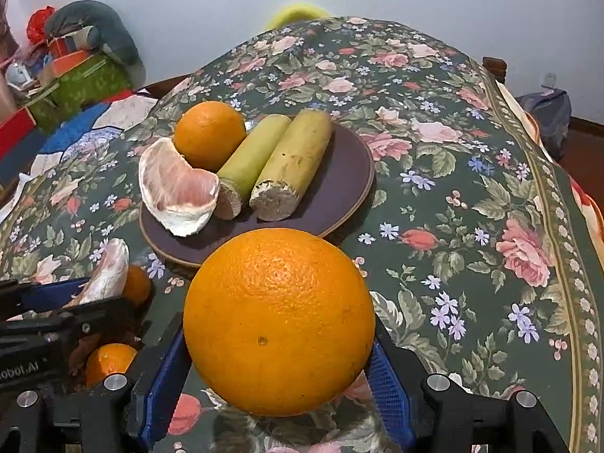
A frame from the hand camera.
Query: What's the actual width across the big orange seen at x=278, y=315?
Result: 0.06m
Query: I'm trying to tell which is farther from the camera, the peeled pomelo segment seen at x=178, y=192 or the big orange seen at x=278, y=315.
Result: the peeled pomelo segment
Query: Distance of the big orange seen at x=278, y=315 relative to the dark round plate seen at x=341, y=182?
Result: 0.17m
Query: Depth-wise, the small orange seen at x=109, y=359 or the dark round plate: which comes first?
Result: the small orange
